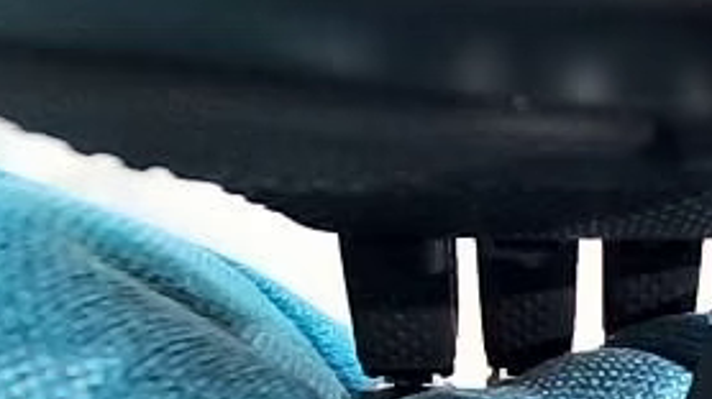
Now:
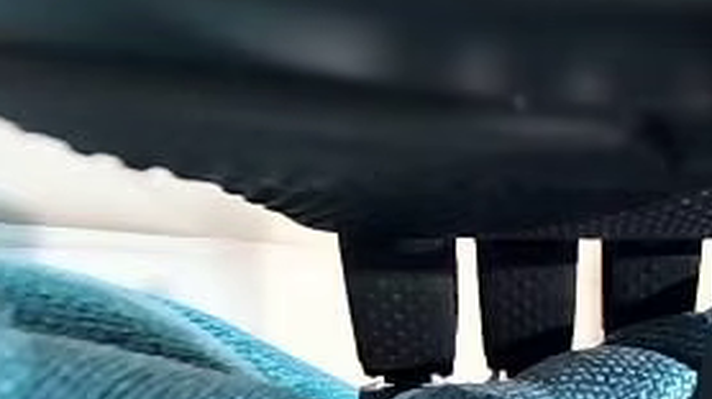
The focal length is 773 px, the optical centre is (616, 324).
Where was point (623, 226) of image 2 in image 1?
on the gripper
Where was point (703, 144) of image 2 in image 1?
on the gripper
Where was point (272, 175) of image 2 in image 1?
on the gripper
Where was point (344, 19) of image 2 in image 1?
on the gripper
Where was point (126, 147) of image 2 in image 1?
on the gripper
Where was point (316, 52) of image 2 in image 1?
on the gripper
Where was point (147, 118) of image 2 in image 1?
on the gripper
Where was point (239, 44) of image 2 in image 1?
on the gripper
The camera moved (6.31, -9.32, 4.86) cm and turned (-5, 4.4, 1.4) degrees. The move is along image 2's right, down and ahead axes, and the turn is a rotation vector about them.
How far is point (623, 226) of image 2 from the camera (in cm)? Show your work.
Same point in image 1: it moves with the camera, so can't triangulate
Estimated depth ~ 10.1 cm
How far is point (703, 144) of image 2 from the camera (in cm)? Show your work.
Same point in image 1: it moves with the camera, so can't triangulate
Estimated depth ~ 8.2 cm
